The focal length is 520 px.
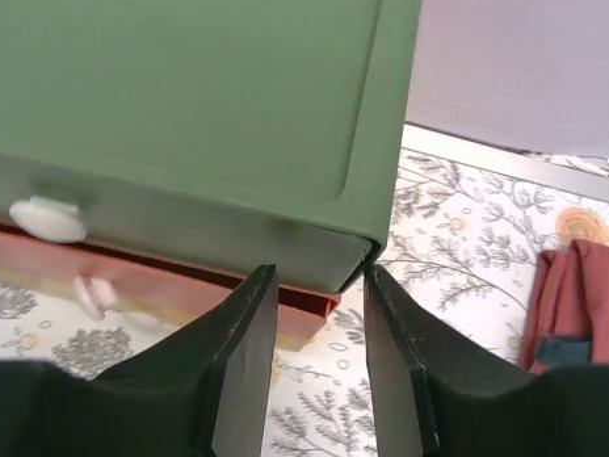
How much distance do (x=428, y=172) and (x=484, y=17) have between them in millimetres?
115

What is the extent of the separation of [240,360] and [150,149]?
0.214ft

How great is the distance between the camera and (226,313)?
0.347 feet

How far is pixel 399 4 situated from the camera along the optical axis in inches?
5.91

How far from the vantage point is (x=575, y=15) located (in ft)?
0.968

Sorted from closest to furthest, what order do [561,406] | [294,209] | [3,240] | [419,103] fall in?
[561,406], [294,209], [3,240], [419,103]

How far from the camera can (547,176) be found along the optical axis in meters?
0.397

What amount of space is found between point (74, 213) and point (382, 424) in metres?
0.102

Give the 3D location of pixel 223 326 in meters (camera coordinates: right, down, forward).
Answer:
(-0.015, 0.018, 0.098)

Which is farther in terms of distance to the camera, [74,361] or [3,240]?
[74,361]

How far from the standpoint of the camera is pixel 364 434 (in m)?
0.318

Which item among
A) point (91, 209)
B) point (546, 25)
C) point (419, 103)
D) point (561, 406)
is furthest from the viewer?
point (419, 103)

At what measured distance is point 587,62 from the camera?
326 mm

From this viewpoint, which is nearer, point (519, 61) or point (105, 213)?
point (105, 213)

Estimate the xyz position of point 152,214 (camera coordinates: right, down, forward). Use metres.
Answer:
(-0.041, -0.004, 0.143)

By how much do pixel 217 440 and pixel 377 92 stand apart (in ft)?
0.330

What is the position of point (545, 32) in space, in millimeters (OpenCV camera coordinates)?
(151, -123, 311)

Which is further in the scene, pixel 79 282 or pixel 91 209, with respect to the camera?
pixel 79 282

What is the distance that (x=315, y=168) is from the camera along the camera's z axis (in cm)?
13.2

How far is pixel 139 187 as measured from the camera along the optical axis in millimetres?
127

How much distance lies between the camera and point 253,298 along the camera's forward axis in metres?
0.115

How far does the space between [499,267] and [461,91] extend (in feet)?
0.427

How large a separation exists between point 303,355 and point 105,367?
4.76 inches
